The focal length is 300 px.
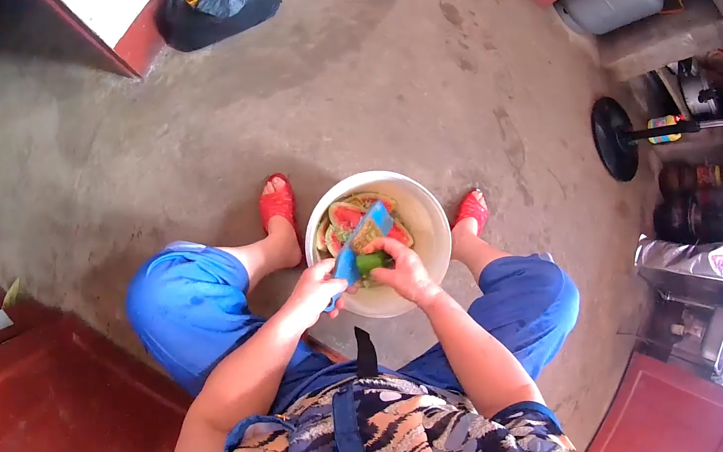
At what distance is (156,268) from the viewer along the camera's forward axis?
0.33 m

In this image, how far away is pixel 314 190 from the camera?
0.76m

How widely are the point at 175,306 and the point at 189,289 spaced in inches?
1.27

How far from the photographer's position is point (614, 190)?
3.187ft

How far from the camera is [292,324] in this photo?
39.6 centimetres

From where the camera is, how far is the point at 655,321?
103.6 cm

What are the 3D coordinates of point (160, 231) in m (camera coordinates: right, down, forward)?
(-0.562, 0.006, 0.710)

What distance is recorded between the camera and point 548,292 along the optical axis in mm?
397

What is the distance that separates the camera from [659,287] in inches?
40.34

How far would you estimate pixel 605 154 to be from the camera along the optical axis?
3.142ft

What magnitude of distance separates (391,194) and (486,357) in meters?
0.47

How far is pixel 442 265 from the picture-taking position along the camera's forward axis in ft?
1.86

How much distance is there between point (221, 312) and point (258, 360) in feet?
0.28

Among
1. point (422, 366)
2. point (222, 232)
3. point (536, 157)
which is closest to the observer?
point (422, 366)

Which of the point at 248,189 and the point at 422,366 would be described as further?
the point at 248,189

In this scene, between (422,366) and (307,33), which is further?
(307,33)

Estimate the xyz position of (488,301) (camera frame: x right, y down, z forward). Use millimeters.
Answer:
(217, 127, 472)

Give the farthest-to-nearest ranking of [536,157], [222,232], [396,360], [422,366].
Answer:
[536,157]
[396,360]
[222,232]
[422,366]

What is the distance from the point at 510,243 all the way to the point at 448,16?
80.7cm

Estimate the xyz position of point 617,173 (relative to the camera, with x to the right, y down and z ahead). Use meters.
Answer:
(1.132, -0.265, 0.972)

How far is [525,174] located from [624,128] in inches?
30.53

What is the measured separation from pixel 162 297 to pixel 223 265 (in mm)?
132
